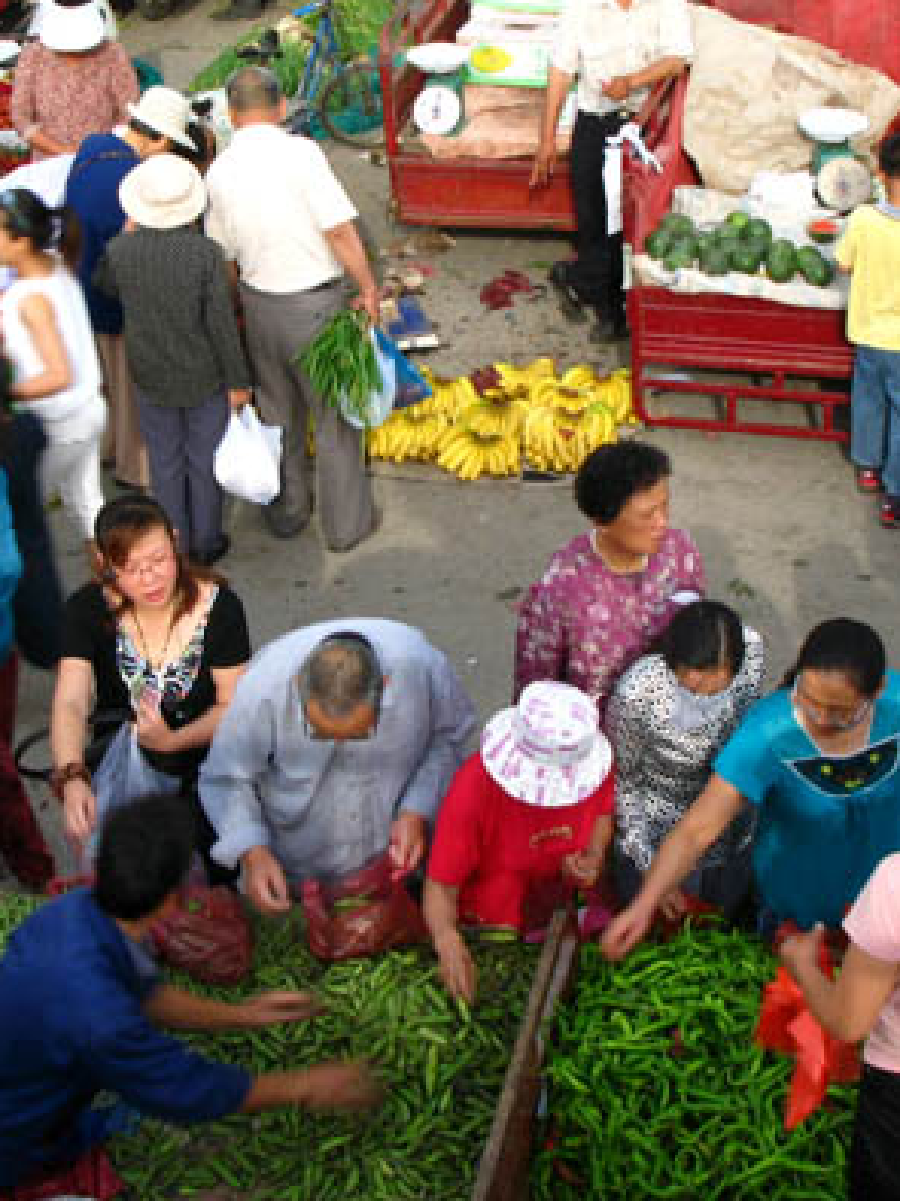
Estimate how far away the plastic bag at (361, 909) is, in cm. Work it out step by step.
Endpoints: (304, 924), (417, 891)
Real size: about 29.1 cm
Apparent size = sqrt((417 - 304)^2 + (924 - 891)^2) = 118 px
Focal length: about 2080 px
Depth = focal length * real size / apparent size = 2080 * 29.1 / 118 = 512.9 cm
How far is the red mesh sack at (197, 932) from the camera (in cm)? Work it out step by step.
Endpoints: (197, 876), (197, 982)
Real size: about 25.2 cm
Apparent size = 982 - 876 = 106 px
Depth = focal length * real size / apparent size = 2080 * 25.2 / 106 = 494.5 cm
